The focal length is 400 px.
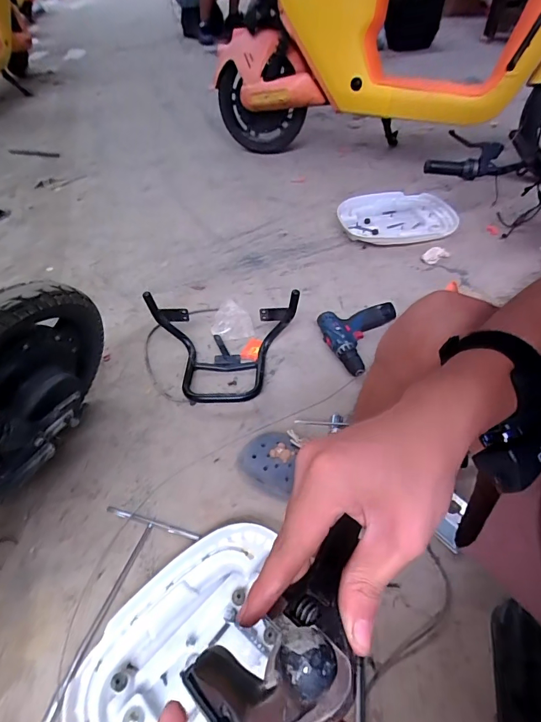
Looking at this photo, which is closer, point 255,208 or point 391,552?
point 391,552

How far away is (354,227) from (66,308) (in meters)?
0.95

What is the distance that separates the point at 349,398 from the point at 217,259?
61.7 centimetres

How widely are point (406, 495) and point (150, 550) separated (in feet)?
1.93

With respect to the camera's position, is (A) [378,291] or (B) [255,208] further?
(B) [255,208]

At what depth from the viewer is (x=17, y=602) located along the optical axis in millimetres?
625

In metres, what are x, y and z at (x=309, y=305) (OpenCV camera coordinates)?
(0.102, -0.145, 1.054)

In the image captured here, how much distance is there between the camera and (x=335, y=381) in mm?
882

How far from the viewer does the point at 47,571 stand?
25.67 inches

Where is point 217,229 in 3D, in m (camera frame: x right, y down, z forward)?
(-0.176, -0.433, 1.331)

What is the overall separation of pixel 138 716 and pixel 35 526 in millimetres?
353

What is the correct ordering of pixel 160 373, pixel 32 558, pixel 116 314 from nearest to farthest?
pixel 32 558 → pixel 160 373 → pixel 116 314

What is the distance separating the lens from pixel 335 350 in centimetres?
91.7

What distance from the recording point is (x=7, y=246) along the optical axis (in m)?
1.33

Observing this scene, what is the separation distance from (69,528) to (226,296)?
0.65 m

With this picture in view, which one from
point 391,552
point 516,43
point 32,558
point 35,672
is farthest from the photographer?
point 516,43

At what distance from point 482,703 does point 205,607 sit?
0.39m

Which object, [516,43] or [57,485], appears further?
[516,43]

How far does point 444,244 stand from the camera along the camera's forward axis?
1210mm

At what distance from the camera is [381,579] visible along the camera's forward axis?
0.652ft

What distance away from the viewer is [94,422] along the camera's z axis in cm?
84.8

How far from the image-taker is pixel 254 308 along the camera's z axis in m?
1.03

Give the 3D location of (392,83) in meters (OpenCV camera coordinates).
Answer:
(0.407, -0.928, 1.347)
